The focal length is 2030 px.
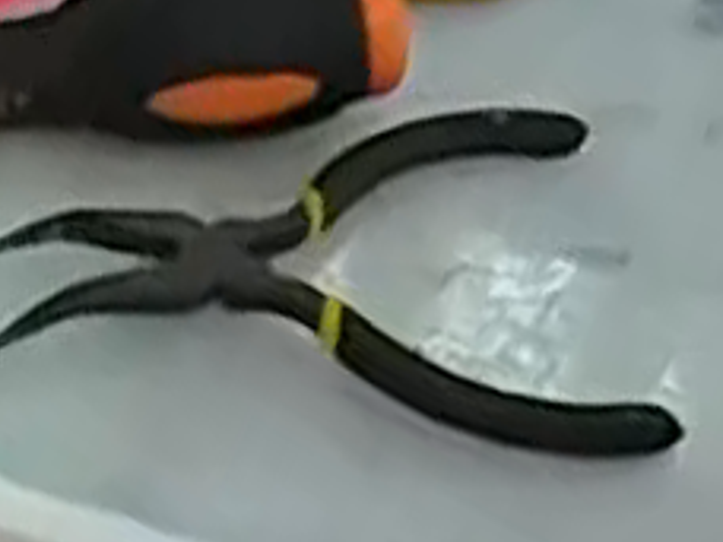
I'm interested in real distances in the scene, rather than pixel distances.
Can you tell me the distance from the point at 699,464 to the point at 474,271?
5.7cm

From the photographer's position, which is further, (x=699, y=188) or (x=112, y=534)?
(x=699, y=188)

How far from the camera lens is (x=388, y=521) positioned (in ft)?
1.144

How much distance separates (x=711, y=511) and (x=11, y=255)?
0.133 m

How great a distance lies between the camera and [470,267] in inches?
15.39

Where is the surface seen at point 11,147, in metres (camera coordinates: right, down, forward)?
(-0.066, -0.023, 0.380)

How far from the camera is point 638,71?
1.429 feet

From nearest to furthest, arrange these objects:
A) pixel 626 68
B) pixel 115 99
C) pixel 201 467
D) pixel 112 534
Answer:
pixel 112 534
pixel 201 467
pixel 115 99
pixel 626 68

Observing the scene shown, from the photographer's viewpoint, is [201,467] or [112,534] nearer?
[112,534]

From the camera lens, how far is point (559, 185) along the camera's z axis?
403 mm

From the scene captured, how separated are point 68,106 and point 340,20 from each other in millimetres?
54

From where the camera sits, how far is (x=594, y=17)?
0.439m

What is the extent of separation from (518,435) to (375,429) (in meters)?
0.025

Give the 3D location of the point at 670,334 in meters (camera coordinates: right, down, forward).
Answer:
(0.057, 0.012, 0.386)

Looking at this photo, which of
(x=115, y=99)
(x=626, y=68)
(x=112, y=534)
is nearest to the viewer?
(x=112, y=534)

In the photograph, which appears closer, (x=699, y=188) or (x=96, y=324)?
(x=96, y=324)

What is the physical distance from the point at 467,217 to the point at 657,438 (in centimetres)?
6.0

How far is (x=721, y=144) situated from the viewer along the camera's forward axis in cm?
42.6

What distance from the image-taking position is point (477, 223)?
39.5cm

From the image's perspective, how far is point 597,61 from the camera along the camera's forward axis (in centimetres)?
43.3

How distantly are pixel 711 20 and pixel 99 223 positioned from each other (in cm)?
14.8

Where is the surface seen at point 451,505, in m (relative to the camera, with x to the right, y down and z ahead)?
(0.015, 0.040, 0.351)

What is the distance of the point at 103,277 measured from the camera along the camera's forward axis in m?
0.365
